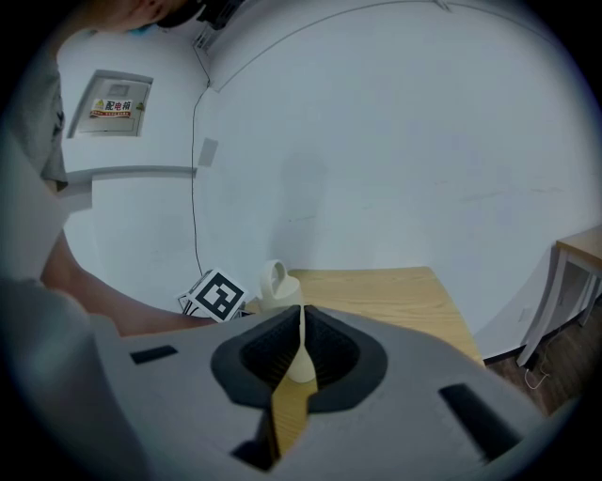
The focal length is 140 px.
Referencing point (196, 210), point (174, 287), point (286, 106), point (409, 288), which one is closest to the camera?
point (409, 288)

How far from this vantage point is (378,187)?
1.496 feet

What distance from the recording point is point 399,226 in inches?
17.80

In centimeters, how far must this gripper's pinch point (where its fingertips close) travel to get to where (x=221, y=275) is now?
13.8

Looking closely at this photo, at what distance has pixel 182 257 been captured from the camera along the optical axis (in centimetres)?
71.7

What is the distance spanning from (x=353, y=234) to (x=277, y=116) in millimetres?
664

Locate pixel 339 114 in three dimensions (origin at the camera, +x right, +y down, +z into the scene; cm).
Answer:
(14.1, -48.6, 44.4)

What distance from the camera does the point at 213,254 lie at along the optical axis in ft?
3.039

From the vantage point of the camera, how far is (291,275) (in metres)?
0.628

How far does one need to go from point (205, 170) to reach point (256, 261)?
76.2cm

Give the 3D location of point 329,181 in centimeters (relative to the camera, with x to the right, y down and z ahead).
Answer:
(10.4, -21.9, 53.0)

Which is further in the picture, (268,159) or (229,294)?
(268,159)

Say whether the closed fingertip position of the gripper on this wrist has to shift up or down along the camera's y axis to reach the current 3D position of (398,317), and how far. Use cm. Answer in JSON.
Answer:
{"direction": "down", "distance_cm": 13.0}

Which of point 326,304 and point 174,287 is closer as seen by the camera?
point 326,304

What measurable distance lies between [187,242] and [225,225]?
0.271 m

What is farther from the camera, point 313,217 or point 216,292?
point 313,217

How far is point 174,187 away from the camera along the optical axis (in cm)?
68.8

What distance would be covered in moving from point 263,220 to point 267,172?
0.797ft

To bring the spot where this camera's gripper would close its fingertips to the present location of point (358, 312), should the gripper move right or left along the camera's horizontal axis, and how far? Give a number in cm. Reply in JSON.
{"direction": "right", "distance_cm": 14.6}

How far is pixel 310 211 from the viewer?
23.45 inches

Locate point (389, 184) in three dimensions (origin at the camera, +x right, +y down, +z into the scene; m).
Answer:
(0.304, -0.186, 0.435)

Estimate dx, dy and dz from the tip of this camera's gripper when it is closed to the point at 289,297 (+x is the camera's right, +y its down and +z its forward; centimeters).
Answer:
(-0.9, 1.7, 5.0)

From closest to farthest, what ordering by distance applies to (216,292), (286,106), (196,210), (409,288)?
1. (216,292)
2. (409,288)
3. (286,106)
4. (196,210)

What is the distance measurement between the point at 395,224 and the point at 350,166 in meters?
0.271

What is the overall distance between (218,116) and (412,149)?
1186mm

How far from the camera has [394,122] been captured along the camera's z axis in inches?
14.48

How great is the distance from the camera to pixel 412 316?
25.1 cm
